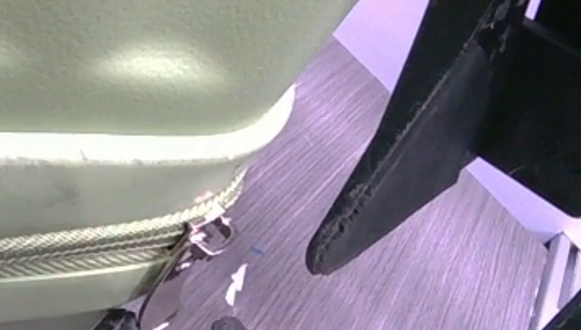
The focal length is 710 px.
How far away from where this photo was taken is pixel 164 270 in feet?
0.406

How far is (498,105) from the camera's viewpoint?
0.755 ft

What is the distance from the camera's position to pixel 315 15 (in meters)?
0.097

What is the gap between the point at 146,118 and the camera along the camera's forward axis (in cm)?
9.2

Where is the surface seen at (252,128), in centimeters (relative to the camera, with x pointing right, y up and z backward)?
(-0.6, 0.6, -11.1)

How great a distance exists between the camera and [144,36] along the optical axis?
82mm

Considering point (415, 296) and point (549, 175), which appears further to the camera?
point (415, 296)

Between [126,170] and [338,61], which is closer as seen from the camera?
[126,170]

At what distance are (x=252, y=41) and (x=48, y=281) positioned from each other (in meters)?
0.049

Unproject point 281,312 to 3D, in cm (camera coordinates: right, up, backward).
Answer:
(-0.5, -6.8, -32.4)

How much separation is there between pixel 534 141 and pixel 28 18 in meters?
0.187

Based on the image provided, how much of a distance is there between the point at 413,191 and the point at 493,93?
0.037 meters

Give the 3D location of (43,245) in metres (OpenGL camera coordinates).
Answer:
(-0.035, -0.011, -0.095)

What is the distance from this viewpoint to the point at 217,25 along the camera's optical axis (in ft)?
0.287

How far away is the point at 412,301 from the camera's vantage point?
401mm

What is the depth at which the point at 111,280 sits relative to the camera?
11.7cm

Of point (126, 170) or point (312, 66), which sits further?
point (312, 66)

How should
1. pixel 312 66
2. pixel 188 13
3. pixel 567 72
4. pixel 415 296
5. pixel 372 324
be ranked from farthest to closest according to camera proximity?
pixel 312 66, pixel 415 296, pixel 372 324, pixel 567 72, pixel 188 13

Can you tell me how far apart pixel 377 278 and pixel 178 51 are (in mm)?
322

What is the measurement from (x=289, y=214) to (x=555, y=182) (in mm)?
170

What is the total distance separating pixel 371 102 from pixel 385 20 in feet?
0.223

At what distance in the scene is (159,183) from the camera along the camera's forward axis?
0.328 ft

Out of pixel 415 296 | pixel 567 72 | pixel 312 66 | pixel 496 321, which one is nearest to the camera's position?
pixel 567 72
